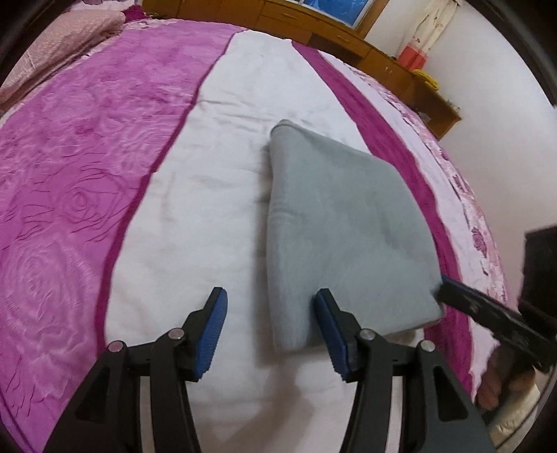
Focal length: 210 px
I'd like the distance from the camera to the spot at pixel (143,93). 0.21 m
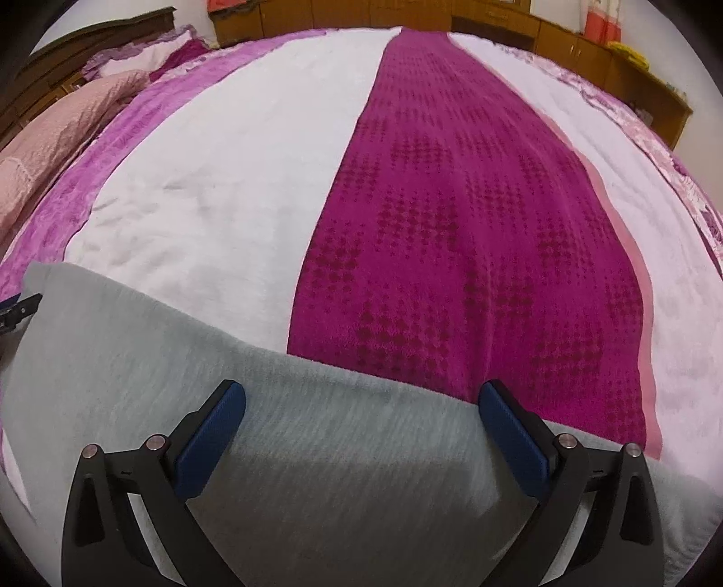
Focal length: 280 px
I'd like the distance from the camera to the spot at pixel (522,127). 0.17 m
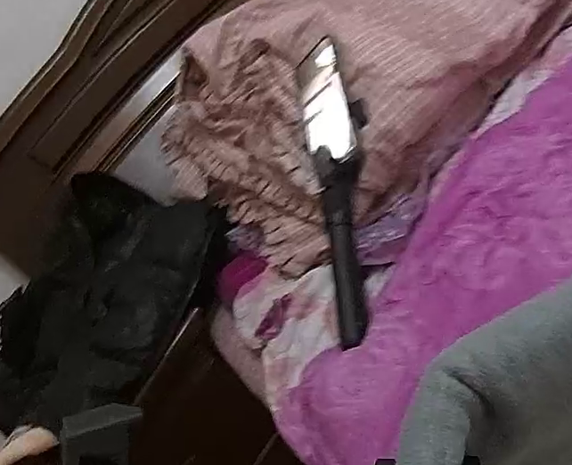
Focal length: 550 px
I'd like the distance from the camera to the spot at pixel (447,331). 0.37 m
